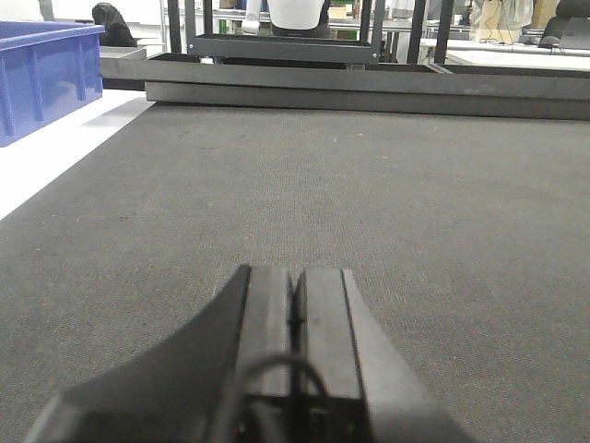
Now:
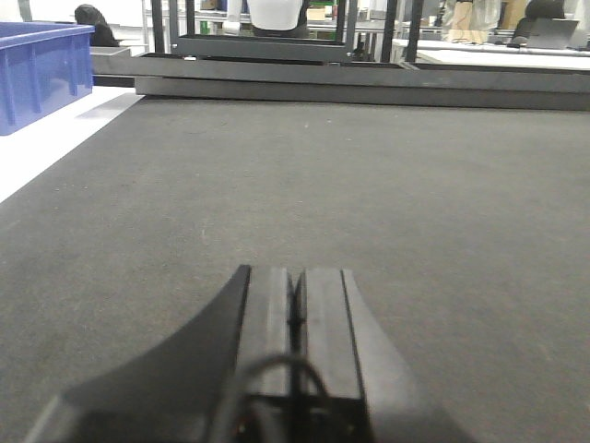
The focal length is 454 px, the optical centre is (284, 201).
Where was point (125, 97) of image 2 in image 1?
[136, 103]
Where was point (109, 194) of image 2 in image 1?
[105, 228]
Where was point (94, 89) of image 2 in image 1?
[104, 92]
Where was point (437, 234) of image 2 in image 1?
[510, 294]
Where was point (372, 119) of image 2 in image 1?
[408, 131]
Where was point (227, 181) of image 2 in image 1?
[245, 211]
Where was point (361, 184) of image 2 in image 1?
[405, 216]
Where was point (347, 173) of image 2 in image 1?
[386, 202]
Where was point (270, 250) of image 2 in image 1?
hidden
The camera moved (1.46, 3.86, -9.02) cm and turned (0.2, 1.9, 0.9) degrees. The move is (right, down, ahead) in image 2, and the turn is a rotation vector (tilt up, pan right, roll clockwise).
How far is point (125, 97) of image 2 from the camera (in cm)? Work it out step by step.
In image 1: (136, 103)
Lens distortion: small
With the camera's turn undone = (136, 103) rotated by (-0.2, -1.9, -0.9) degrees = (118, 106)
Parallax in y = 106 - 97 = 9 px, too small to triangulate
Estimated depth ≈ 116.1 cm
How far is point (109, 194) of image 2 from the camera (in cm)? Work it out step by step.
In image 1: (105, 228)
Lens distortion: small
With the camera's turn undone = (105, 228) rotated by (-0.2, -1.9, -0.9) degrees = (88, 233)
Parallax in y = 233 - 194 = 39 px
Pixels from centre = 233 - 201 = 32 px
Depth = (focal length * move down - pixels from centre * move ahead) / parallax = (454 * 3.86 - 32 * (-9.02)) / 39 = (1752.44 - (-288.64)) / 39 = 2041.08 / 39 = 52.3 cm
